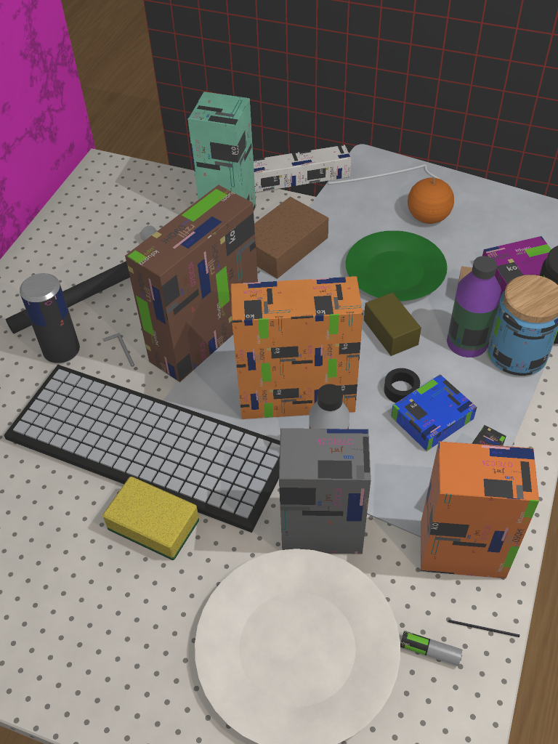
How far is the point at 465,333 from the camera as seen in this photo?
1.141 m

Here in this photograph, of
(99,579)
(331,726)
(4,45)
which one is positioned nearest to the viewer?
(331,726)

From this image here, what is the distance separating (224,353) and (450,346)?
0.321 m

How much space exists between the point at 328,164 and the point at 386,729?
89.8 cm

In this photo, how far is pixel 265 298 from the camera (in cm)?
98.6

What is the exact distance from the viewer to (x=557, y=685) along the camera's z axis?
1505mm

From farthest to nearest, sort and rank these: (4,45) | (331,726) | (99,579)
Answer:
(4,45), (99,579), (331,726)

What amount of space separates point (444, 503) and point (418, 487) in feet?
0.638

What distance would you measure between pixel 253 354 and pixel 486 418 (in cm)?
33.2

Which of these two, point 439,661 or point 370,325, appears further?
point 370,325

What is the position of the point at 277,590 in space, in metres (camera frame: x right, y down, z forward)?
(-0.002, 0.251, 0.961)

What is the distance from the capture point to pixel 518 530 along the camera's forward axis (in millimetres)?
878

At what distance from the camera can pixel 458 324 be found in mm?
1139

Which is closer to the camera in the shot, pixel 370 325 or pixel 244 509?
pixel 244 509

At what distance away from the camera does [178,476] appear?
1.045 metres

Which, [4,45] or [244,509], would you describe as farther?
[4,45]

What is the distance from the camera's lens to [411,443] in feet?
3.566

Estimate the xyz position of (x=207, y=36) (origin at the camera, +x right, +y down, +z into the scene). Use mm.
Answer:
(-137, -641, 1597)

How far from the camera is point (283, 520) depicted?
3.058 feet

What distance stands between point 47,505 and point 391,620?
0.445 m

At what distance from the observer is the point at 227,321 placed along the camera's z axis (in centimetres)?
118.1

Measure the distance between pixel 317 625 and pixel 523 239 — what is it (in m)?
0.718

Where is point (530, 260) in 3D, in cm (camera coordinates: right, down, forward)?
(37.3, -16.5, 123.7)
